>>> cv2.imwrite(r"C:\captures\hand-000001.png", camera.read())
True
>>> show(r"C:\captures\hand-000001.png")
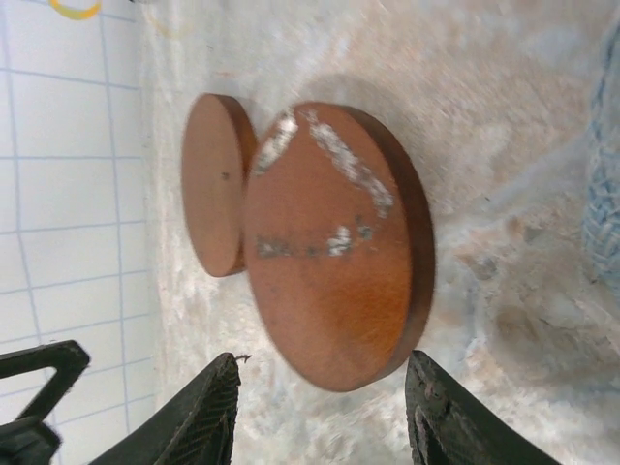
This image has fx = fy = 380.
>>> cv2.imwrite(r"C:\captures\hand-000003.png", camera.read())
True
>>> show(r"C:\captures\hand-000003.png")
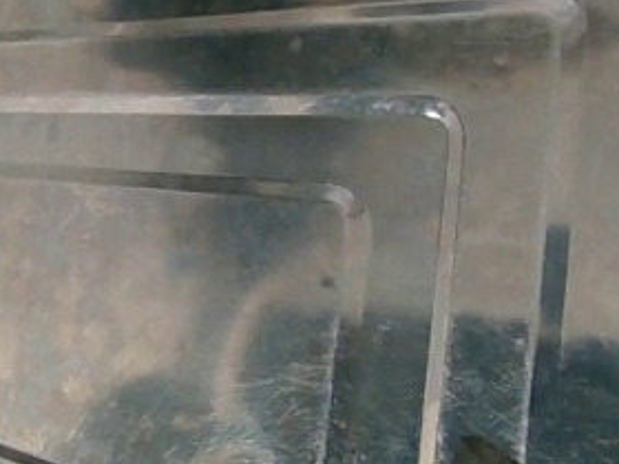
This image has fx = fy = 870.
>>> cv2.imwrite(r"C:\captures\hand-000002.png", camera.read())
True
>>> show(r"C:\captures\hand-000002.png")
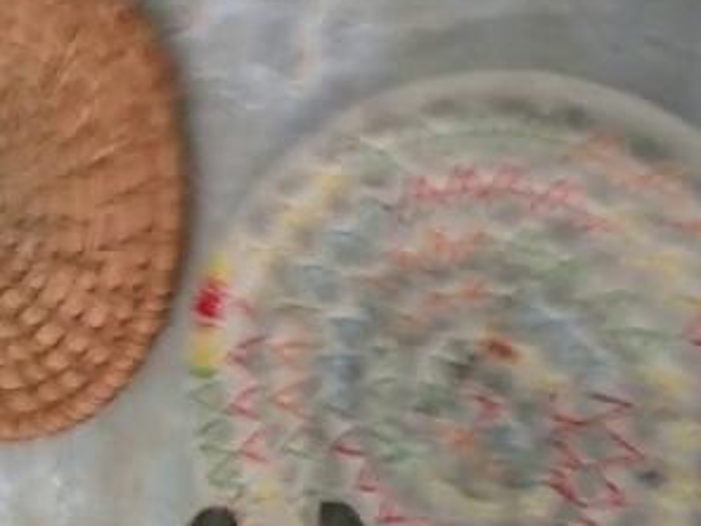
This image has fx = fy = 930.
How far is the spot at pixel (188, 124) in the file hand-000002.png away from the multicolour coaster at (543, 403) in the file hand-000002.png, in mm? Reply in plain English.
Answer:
A string stretched from the spot at pixel (188, 124) in the file hand-000002.png to the multicolour coaster at (543, 403) in the file hand-000002.png would measure 77 mm.
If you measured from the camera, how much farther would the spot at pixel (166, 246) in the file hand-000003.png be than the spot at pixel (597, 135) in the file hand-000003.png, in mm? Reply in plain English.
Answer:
The range offset of the spot at pixel (166, 246) in the file hand-000003.png beyond the spot at pixel (597, 135) in the file hand-000003.png is 50 mm.
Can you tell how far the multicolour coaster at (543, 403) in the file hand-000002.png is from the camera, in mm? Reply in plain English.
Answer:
Along the camera's viewing axis, the multicolour coaster at (543, 403) in the file hand-000002.png is 143 mm out.
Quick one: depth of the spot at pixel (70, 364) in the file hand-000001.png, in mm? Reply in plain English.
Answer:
The spot at pixel (70, 364) in the file hand-000001.png appears at a camera distance of 186 mm.
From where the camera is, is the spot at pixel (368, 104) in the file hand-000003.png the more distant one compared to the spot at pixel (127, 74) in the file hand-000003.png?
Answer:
No.
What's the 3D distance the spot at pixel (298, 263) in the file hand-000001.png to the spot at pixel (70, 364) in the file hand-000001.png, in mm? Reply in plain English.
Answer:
The 3D distance between the spot at pixel (298, 263) in the file hand-000001.png and the spot at pixel (70, 364) in the file hand-000001.png comes to 132 mm.
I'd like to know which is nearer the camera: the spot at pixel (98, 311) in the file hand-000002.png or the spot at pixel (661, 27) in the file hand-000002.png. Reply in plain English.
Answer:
Of the spot at pixel (98, 311) in the file hand-000002.png and the spot at pixel (661, 27) in the file hand-000002.png, the camera is closer to the spot at pixel (661, 27) in the file hand-000002.png.
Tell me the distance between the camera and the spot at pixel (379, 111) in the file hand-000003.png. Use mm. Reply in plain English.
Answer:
The spot at pixel (379, 111) in the file hand-000003.png appears at a camera distance of 206 mm.
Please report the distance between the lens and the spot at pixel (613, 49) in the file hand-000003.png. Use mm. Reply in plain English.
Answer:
The distance from the camera to the spot at pixel (613, 49) in the file hand-000003.png is 182 mm.
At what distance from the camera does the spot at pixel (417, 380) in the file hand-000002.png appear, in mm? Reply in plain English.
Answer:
The distance from the camera to the spot at pixel (417, 380) in the file hand-000002.png is 150 mm.
